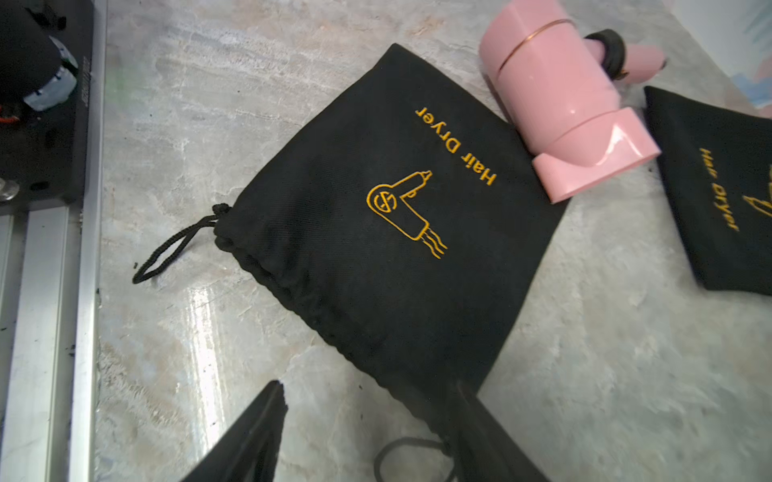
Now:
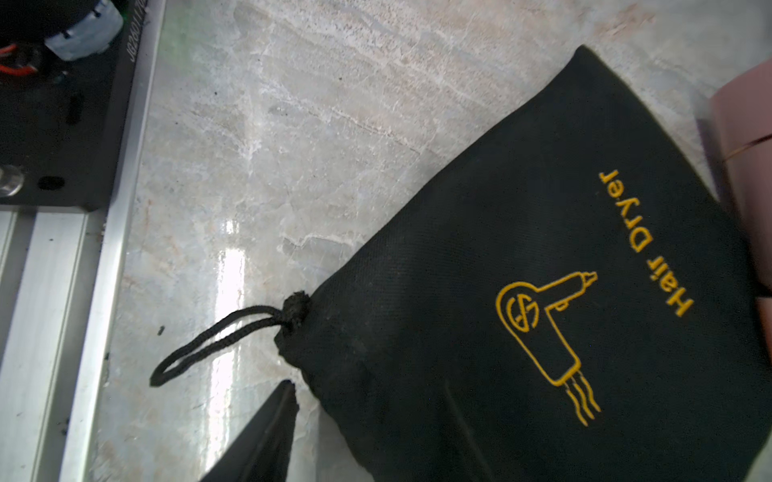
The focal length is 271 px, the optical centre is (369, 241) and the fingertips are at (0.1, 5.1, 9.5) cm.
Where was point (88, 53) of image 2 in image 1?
[54, 103]
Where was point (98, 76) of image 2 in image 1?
[63, 117]
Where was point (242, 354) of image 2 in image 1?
[198, 268]
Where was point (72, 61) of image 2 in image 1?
[43, 111]
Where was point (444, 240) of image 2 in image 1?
[318, 169]
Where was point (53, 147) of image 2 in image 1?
[37, 164]
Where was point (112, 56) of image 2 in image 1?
[71, 104]
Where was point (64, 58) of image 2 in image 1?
[37, 109]
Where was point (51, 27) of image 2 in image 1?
[27, 89]
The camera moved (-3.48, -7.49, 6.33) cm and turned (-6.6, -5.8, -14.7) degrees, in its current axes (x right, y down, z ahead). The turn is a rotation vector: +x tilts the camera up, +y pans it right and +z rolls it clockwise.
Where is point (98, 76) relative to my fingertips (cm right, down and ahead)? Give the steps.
In image 1: (63, 117)
Lens distortion: small
With the camera's turn undone = (63, 117) rotated by (6.6, 5.8, 14.7) degrees = (142, 21)
Shift in y = 21 - 76 = -55 px
Pixels from centre = 21 - 241 = -220 px
Depth = (focal length × move down - pixels from centre × move ahead) / shift = (271 × (-7.49) - (-220) × 6.33) / (-55) = (-2029.79 - (-1392.6)) / (-55) = -637.19 / (-55) = 11.6 cm
Right of the camera ≈ -11.6 cm
Down from the camera ≈ -6.6 cm
Offset = (right, down, depth) - fingertips = (-11.6, -6.6, 11.6) - (0.1, 5.1, 9.5) = (-11.7, -11.7, 2.1) cm
Between the fingers? no
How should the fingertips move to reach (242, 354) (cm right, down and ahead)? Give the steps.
In image 1: (198, 268)
Lens distortion: small
With the camera's turn undone = (198, 268) rotated by (6.6, 5.8, 14.7) degrees = (236, 198)
Shift in y = 198 - 354 = -156 px
Pixels from centre = 198 - 241 = -43 px
Depth = (focal length × move down - pixels from centre × move ahead) / shift = (271 × (-7.49) - (-43) × 6.33) / (-156) = (-2029.79 - (-272.19)) / (-156) = -1757.6 / (-156) = 11.3 cm
Right of the camera ≈ -5.3 cm
Down from the camera ≈ 4.4 cm
Offset = (right, down, depth) - fingertips = (-5.3, 4.4, 11.3) - (0.1, 5.1, 9.5) = (-5.4, -0.7, 1.8) cm
Between the fingers? no
